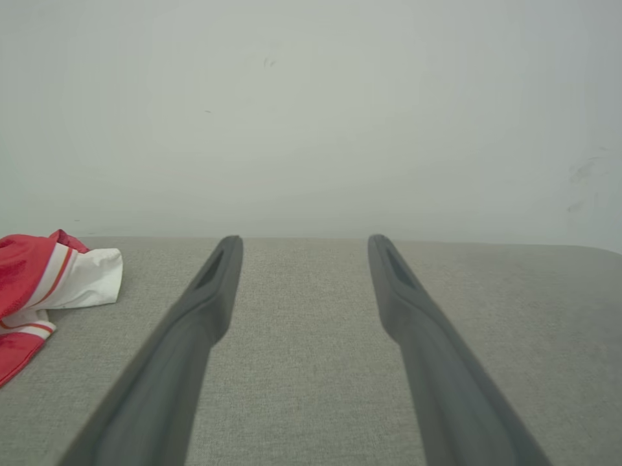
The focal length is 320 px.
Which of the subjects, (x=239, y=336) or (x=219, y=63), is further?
(x=219, y=63)

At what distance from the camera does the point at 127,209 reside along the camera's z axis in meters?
0.627

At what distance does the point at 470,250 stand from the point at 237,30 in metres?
0.526

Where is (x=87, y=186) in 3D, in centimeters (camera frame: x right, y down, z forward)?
(-42.5, -8.9, 59.9)

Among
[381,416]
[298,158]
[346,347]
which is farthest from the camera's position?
[298,158]

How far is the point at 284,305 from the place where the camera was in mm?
333

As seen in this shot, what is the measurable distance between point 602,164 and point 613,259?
30.3cm

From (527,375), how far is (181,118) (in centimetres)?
61.1

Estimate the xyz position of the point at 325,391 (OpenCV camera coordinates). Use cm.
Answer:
(1.1, 12.3, 24.7)

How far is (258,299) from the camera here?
1.108 ft

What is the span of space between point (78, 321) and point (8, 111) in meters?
0.487

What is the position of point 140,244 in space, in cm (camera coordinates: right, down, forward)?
(-23.7, 1.7, 44.4)

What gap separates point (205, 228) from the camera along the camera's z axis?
659mm

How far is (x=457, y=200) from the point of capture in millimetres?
693

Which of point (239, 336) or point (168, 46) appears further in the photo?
point (168, 46)

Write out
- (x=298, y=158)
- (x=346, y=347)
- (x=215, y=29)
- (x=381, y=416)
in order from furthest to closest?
(x=298, y=158), (x=215, y=29), (x=346, y=347), (x=381, y=416)

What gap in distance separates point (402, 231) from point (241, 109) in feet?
1.385

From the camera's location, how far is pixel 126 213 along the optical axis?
0.630 meters

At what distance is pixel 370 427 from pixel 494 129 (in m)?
0.634

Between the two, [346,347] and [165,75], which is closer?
[346,347]

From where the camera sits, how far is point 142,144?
0.576 m

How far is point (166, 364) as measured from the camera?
0.214ft

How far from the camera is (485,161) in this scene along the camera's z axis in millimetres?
661
